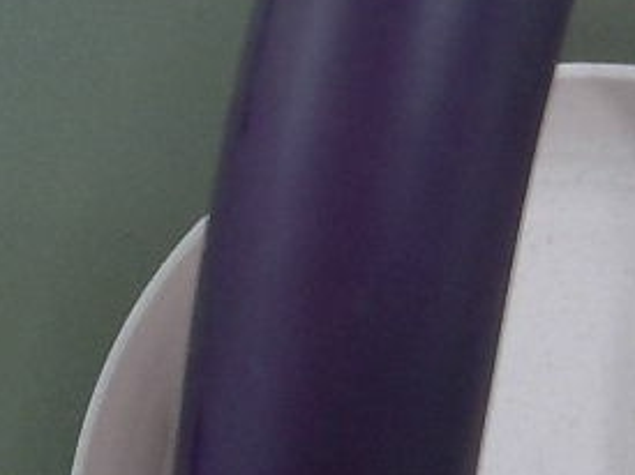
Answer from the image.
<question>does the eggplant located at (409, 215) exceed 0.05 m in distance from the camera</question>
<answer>Yes.</answer>
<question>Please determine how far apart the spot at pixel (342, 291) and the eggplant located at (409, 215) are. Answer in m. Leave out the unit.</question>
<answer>0.008</answer>
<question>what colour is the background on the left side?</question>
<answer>The background on the left is a dull grey-green.</answer>
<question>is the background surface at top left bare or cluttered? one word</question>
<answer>Bare</answer>
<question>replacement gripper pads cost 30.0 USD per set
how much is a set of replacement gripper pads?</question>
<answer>30.0 USD per set</answer>
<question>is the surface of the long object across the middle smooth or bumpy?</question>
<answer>It's smooth, with soft streaks of light running along it.</answer>
